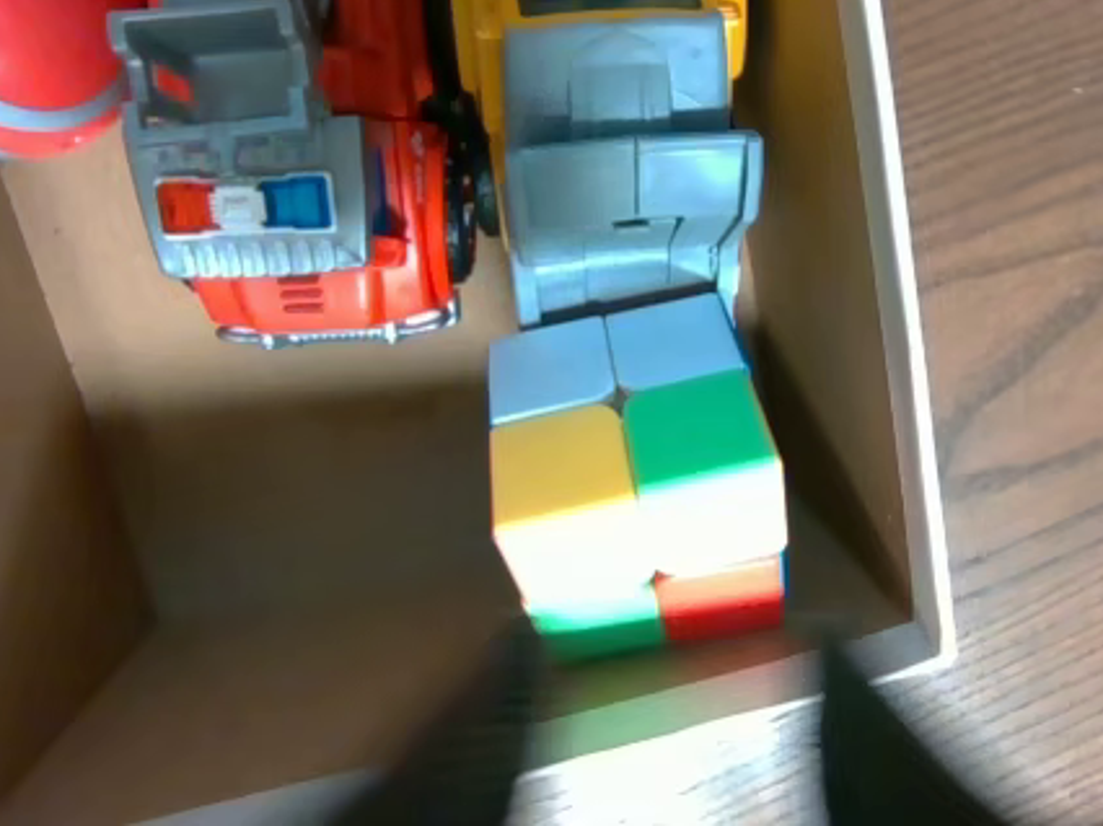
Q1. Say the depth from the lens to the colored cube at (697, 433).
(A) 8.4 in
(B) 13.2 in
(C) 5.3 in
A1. C

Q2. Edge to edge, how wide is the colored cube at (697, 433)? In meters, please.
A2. 0.022 m

